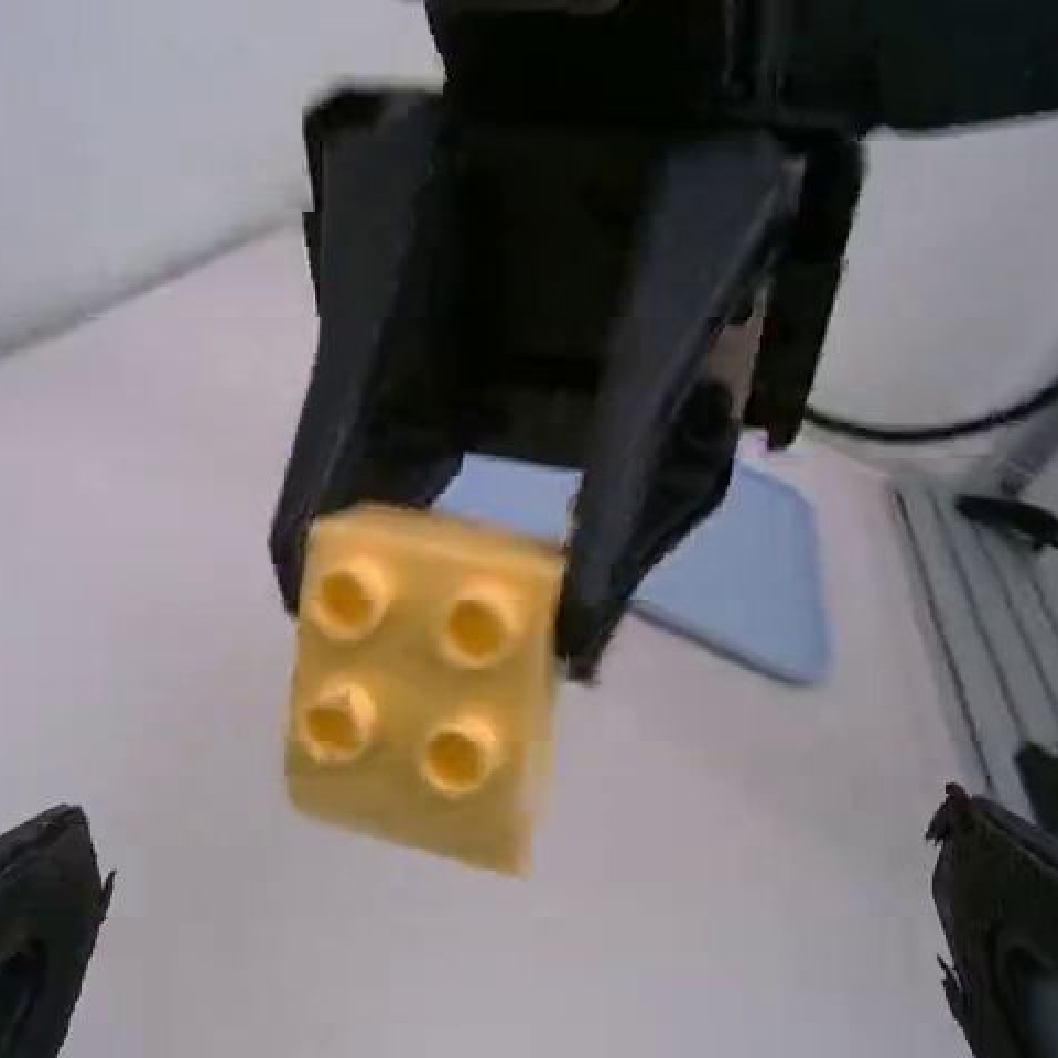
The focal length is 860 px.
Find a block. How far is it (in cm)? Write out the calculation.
Pixel: (424, 655)
Edges: (404, 842), (445, 516)
Size in the image = √((445 − 404)² + (842 − 516)²) = 329 px
Actual size ≈ 4.2 cm
Depth = focal length × actual size ÷ size in the image = 860 × 4.2 ÷ 329 = 11.0 cm
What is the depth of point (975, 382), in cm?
84.8
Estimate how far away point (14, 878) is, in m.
0.079
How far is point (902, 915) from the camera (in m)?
0.444
